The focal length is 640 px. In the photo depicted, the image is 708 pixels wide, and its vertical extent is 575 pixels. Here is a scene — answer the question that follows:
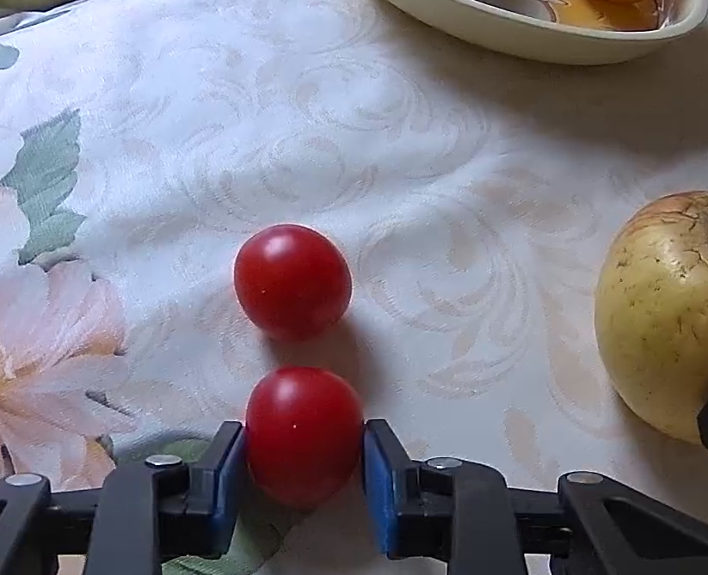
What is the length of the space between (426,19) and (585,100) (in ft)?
0.237

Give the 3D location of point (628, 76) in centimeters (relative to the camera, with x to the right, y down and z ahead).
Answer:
(12.3, -9.3, 25.7)

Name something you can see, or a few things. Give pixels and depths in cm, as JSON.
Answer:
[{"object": "red tomato", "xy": [304, 436], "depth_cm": 13.3}]

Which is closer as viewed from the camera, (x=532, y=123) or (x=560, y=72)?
(x=532, y=123)

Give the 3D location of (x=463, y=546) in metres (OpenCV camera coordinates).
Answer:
(0.015, 0.034, 0.078)

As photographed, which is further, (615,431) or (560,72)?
(560,72)

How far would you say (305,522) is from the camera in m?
0.152

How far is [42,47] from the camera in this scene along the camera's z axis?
239 millimetres

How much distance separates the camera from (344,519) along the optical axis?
0.503ft

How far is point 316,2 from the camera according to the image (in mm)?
264

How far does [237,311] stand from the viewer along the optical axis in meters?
0.181

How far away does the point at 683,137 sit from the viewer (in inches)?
9.45

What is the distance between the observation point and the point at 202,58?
23.8 centimetres

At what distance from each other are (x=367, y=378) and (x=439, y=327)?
0.027m

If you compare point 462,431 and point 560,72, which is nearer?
point 462,431

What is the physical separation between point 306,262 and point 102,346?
6.3cm

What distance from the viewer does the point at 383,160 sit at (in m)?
0.215

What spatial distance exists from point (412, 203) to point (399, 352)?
53 mm
